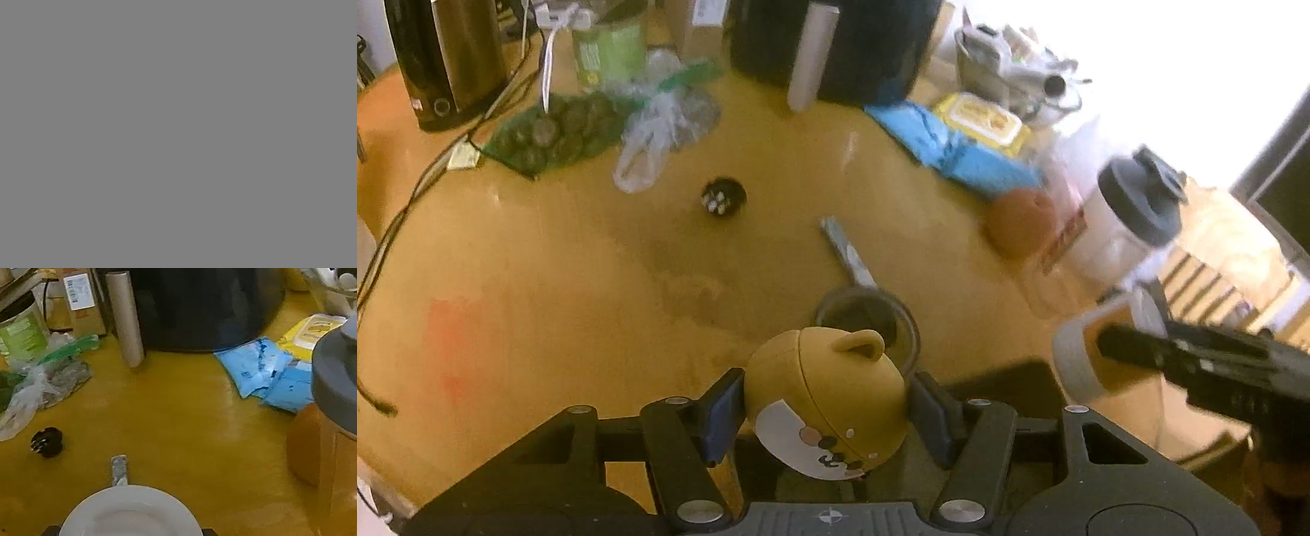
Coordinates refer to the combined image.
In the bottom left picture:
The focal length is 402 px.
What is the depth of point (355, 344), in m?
0.15
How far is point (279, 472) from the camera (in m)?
0.37
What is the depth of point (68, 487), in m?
0.43
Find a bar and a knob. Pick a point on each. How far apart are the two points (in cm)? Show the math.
Bar: at (118, 471), depth ≈ 41.9 cm
Knob: at (46, 442), depth ≈ 47.2 cm
Offset across the image ≈ 9.3 cm
Depth offset = 47.2 - 41.9 = 5.3 cm
Straight-line distance = sqrt(offset across the image^2 + depth offset^2) = sqrt(9.3^2 + 5.3^2) = 10.7 cm
